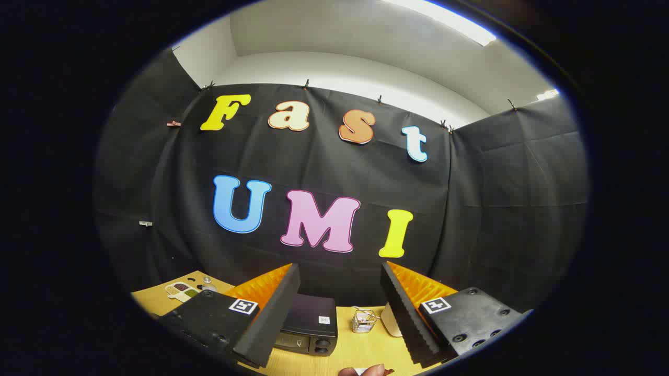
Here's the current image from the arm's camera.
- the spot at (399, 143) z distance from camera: 917 mm
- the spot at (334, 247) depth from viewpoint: 772 mm
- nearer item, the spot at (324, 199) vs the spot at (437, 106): the spot at (324, 199)
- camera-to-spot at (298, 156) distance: 815 mm
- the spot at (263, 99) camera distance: 827 mm
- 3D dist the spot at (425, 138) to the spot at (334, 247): 926 mm
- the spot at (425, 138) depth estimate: 954 mm
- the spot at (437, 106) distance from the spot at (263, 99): 1375 mm
